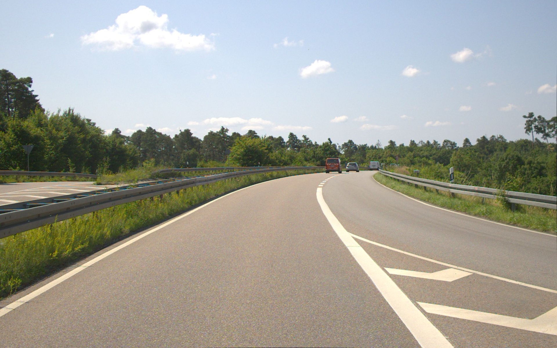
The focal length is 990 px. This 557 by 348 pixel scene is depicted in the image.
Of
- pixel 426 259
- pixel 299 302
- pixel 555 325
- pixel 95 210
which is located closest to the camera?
pixel 555 325

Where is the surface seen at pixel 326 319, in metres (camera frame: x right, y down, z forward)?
(0.47, 1.39, 9.30)

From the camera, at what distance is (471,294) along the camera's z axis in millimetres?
11118

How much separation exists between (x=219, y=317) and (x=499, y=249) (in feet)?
30.2

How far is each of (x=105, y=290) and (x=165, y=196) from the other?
17315mm

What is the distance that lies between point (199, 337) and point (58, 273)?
5020 millimetres

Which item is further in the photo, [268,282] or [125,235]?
[125,235]

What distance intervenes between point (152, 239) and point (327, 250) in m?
3.73

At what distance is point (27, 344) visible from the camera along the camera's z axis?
7.97 meters

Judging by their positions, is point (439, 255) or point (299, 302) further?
point (439, 255)

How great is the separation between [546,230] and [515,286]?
11.5 m

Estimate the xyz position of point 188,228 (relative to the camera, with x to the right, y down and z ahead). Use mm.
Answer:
(-1902, 1236, 21463)

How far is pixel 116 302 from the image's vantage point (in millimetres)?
10226

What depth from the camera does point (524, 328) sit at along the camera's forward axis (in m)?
8.91

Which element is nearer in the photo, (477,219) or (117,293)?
(117,293)

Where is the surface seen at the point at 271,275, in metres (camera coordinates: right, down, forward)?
(-0.06, 1.35, 12.88)

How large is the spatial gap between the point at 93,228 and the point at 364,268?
5.46m

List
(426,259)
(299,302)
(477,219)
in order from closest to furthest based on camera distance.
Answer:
(299,302)
(426,259)
(477,219)

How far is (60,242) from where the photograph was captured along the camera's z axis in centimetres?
1393

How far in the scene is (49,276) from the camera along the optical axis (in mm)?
12447

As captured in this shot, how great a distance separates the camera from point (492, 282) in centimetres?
1238

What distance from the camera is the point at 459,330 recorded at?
880cm

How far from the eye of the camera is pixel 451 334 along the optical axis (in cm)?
849
